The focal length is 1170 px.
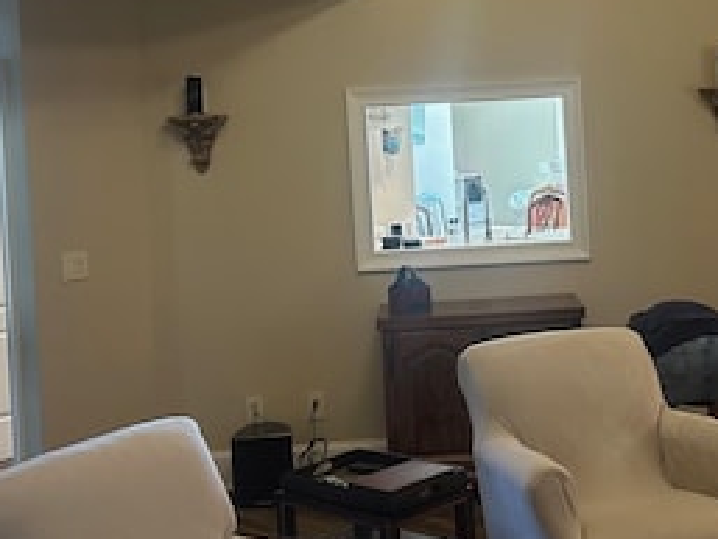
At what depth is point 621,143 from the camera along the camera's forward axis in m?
5.54

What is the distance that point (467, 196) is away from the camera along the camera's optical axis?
5.91m

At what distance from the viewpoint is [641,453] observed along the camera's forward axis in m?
3.98

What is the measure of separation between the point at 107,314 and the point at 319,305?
0.99m

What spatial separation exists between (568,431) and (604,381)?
23 cm

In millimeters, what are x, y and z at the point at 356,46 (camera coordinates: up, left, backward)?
(1087, 13, -5655)

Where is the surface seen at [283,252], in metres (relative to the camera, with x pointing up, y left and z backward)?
(0.09, 0.36, -5.77)

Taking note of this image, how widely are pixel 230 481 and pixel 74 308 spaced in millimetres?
1087

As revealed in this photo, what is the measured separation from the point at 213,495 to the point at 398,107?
9.74 feet

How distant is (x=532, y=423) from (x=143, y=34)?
287 cm

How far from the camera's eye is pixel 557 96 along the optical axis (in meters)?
5.59

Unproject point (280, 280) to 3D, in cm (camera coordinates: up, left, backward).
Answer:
(-5, 37, -579)

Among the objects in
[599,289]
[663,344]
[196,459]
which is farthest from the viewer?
[599,289]

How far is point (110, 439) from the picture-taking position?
3.11 metres

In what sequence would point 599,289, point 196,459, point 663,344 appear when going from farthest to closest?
1. point 599,289
2. point 663,344
3. point 196,459

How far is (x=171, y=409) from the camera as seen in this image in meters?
5.81

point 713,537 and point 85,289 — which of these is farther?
point 85,289

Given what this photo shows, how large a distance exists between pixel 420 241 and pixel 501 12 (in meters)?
1.20

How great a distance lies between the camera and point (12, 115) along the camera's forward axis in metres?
5.34

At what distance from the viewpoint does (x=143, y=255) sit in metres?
5.71

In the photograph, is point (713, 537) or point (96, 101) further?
point (96, 101)

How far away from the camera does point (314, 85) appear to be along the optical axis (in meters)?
5.68

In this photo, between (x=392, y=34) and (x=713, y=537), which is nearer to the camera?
(x=713, y=537)
